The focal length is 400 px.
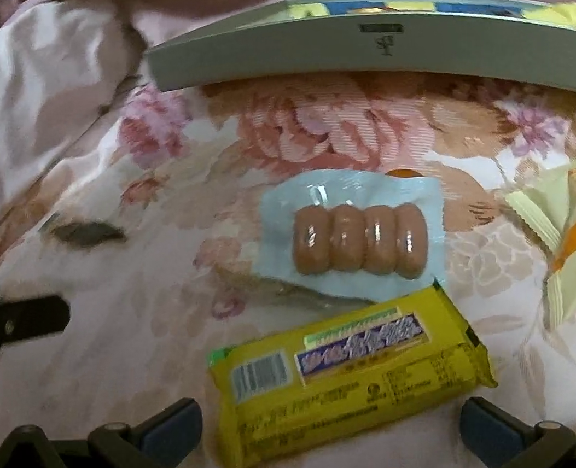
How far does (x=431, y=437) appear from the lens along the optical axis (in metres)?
0.126

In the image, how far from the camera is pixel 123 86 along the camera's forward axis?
1.501ft

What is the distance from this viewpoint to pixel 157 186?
315 millimetres

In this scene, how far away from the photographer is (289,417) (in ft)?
0.441

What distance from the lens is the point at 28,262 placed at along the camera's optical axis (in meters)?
0.278

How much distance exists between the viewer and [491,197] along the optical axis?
215 millimetres

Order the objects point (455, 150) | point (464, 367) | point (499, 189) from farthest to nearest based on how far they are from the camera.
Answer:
point (455, 150) > point (499, 189) > point (464, 367)

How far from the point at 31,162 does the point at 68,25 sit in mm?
154

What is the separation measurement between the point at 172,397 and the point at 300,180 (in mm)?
118

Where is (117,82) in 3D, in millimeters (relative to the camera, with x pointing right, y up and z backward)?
(-207, 189, -437)

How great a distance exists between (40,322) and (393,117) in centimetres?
23.3

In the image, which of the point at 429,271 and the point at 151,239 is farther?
the point at 151,239

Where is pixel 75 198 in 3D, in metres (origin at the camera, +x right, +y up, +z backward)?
(-0.206, 0.041, -0.354)

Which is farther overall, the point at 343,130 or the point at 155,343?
the point at 343,130

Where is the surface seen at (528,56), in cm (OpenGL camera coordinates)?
(12.0, 9.9, -17.0)

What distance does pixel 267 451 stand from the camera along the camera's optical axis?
131mm

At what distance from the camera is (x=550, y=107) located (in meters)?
0.197

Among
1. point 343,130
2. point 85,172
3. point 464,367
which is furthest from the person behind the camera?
point 85,172

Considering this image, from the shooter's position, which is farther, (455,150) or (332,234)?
(455,150)

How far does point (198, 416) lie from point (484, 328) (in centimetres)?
12.2

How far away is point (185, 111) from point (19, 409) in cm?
26.4

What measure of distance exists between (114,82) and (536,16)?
1.532 feet

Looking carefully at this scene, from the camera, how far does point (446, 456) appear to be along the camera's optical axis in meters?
0.119
